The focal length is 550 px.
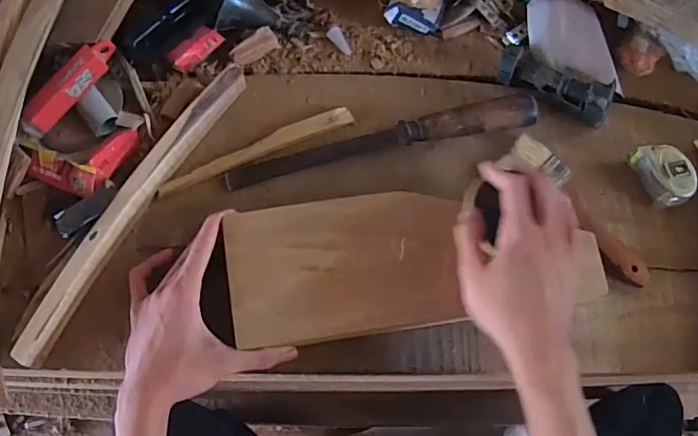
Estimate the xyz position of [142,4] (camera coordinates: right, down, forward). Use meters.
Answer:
(-0.220, -0.246, 0.542)

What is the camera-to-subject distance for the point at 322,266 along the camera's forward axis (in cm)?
44.2

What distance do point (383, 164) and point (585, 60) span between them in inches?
10.69

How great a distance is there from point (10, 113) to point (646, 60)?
705mm

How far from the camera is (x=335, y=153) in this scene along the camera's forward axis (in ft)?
1.702

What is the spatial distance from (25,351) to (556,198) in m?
0.473

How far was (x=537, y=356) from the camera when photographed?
14.44 inches

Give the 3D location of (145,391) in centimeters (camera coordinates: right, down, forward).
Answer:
(-15.9, 12.9, 38.7)

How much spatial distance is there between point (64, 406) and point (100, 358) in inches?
17.03

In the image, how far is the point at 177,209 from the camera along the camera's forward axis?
1.631ft

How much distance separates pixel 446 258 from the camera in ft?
1.487

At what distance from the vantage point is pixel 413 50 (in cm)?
58.5

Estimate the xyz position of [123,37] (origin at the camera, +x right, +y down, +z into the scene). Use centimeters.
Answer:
(-23.3, -20.2, 52.6)

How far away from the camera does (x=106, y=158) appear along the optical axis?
0.486 metres

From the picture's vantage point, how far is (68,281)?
0.434 m

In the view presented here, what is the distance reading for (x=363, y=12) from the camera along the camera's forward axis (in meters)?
0.600
